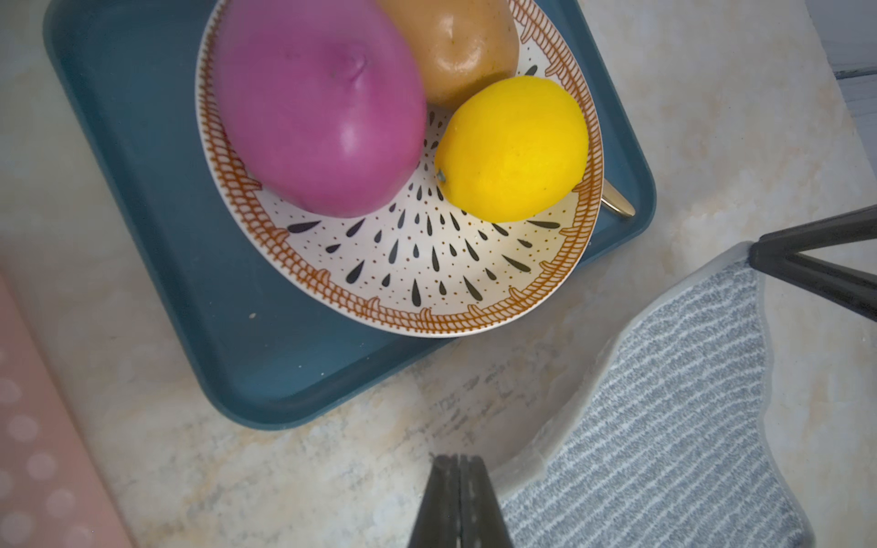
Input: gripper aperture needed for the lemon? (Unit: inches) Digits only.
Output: 3.1
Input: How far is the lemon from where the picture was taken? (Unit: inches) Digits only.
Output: 5.6
